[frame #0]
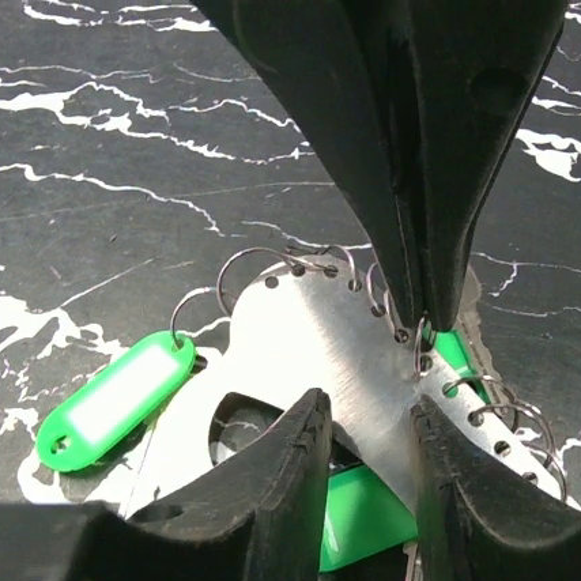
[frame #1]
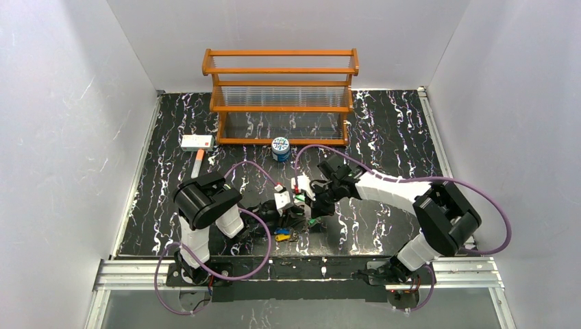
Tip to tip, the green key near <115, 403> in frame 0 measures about 0.049 m.
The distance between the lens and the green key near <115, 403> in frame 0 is 0.156 m.
